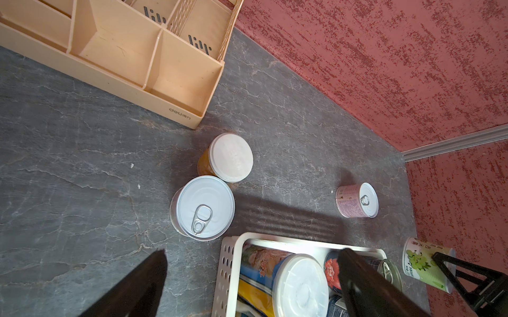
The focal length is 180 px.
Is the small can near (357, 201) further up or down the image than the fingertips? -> up
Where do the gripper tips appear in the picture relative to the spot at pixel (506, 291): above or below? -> above
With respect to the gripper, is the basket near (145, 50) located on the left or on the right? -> left
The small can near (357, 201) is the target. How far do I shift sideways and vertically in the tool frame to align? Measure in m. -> right by 0.240 m, down by 0.180 m
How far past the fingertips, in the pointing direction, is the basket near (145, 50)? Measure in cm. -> about 22.4 cm
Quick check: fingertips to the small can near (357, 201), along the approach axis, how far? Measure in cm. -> about 25.6 cm
